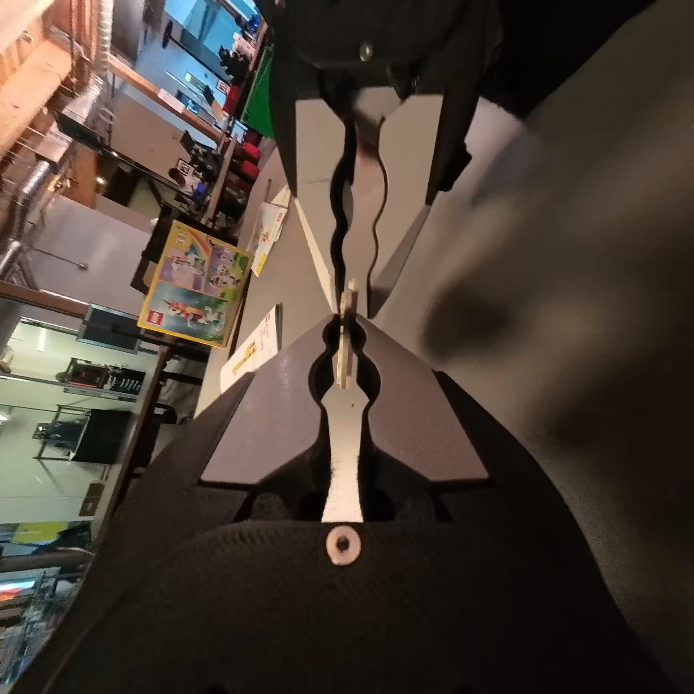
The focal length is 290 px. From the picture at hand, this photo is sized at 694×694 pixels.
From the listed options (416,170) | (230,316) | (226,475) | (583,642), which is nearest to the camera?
(583,642)

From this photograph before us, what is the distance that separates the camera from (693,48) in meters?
0.119

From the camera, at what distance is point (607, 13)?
0.146 meters

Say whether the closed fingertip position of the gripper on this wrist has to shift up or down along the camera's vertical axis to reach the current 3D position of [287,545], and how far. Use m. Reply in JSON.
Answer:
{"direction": "down", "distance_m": 0.049}

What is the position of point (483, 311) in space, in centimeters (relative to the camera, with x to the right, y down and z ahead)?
(7.4, -1.9, 15.9)

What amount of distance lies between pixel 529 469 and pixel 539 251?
12.0 cm

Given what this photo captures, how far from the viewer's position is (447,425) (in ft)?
0.254

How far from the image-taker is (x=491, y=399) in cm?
14.1

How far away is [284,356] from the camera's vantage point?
0.339 ft

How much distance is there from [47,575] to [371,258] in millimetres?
7377

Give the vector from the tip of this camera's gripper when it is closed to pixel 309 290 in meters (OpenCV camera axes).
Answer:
(-0.043, -0.050, 0.185)

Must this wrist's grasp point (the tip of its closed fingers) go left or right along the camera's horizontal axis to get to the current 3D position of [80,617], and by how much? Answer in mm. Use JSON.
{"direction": "left", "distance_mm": 41}

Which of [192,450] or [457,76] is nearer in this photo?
[192,450]

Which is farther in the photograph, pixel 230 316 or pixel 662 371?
pixel 230 316

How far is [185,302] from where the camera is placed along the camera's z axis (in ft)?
1.682

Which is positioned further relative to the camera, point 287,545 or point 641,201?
point 641,201

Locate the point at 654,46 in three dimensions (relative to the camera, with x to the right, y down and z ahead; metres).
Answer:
(0.138, -0.135, 0.131)

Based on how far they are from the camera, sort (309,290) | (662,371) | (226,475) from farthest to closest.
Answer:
(309,290)
(662,371)
(226,475)

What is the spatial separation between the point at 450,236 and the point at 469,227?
1.4 centimetres

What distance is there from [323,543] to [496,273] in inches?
6.18

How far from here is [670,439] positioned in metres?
0.093

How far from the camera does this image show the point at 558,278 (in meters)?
0.133

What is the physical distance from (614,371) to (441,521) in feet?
0.322

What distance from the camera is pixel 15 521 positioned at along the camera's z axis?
4.200m

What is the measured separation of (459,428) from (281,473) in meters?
0.046

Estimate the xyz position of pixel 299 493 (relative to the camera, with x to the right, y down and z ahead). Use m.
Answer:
(-0.012, 0.036, 0.071)

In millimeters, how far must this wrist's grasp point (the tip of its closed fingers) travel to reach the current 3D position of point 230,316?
463
